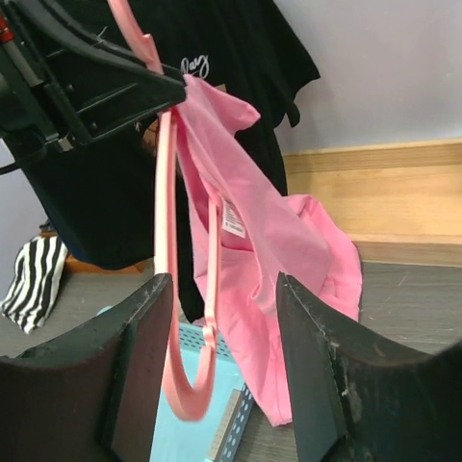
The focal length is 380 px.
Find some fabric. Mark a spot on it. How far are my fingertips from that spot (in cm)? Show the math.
Where the fingertips would meet: at (223, 280), depth ≈ 14.9 cm
Fabric: at (27, 305), depth ≈ 82.3 cm
Forward = object depth - fingertip depth = 82.3 - 14.9 = 67.4 cm
Right of the fingertips ≈ -44.0 cm
Down from the fingertips ≈ 13.6 cm
Total distance = √(forward² + right² + down²) = √(67.4² + (-44.0)² + 13.6²) = 81.6 cm
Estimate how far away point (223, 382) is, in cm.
55.1
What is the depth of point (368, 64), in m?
0.675
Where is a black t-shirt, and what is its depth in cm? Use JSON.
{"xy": [95, 192], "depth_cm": 46.8}
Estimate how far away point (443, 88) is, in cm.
67.4
